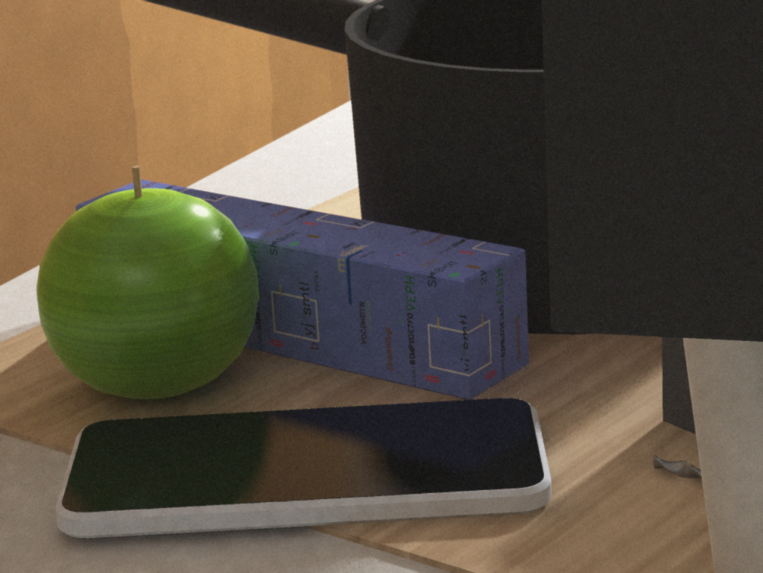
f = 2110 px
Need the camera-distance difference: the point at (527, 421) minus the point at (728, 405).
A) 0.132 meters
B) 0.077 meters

A

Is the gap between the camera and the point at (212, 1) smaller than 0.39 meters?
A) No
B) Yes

A

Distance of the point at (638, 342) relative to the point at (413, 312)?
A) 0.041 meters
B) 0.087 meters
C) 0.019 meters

B

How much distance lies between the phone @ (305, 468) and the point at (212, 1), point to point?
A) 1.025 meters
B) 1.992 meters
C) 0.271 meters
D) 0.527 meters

C

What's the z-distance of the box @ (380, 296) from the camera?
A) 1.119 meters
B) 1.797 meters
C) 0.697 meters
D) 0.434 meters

C

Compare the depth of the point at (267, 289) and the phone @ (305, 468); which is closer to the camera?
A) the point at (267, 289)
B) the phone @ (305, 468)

B

